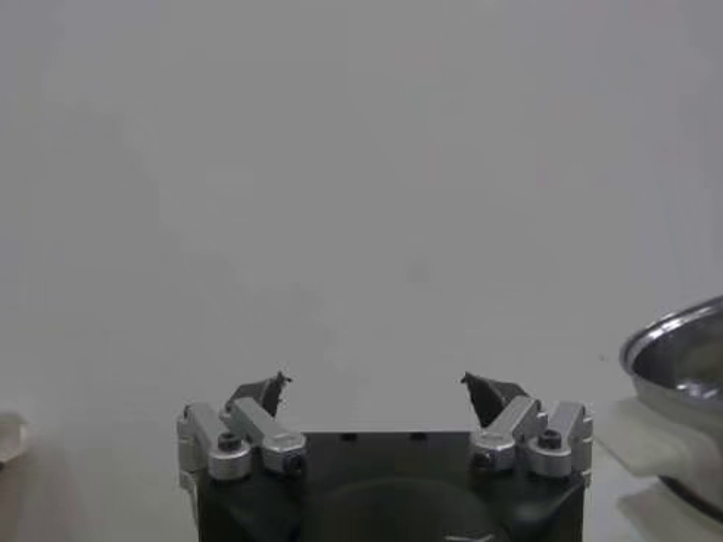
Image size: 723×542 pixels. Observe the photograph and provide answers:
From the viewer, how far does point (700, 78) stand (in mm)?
666

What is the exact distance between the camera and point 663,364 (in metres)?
0.38

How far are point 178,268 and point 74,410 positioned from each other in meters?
0.23

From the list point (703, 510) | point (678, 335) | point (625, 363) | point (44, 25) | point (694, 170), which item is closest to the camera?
point (703, 510)

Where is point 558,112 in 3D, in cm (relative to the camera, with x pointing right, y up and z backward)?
(26.6, 21.3, -65.8)

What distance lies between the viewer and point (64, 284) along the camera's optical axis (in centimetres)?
61.2

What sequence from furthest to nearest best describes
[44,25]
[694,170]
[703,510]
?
[694,170]
[44,25]
[703,510]

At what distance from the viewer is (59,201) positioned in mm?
609

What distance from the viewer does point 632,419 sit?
307 millimetres

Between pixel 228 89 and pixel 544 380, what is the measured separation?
0.57 m

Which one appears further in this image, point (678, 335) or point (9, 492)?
point (9, 492)

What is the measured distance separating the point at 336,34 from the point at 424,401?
1.640ft

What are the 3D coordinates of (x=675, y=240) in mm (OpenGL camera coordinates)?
(434, 42, -677)

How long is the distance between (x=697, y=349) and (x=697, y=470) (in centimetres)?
17.1

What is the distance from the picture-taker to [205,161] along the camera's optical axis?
2.047 ft

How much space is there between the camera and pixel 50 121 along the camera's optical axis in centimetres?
60.7

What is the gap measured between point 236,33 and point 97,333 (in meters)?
0.43

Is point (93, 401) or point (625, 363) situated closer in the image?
point (625, 363)

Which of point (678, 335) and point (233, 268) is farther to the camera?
point (233, 268)

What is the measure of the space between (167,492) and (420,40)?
68.4 cm

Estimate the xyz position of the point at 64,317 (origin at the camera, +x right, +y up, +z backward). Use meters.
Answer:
(-0.385, -0.060, -0.613)

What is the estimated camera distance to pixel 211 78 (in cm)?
62.3

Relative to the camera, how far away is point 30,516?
0.62 meters
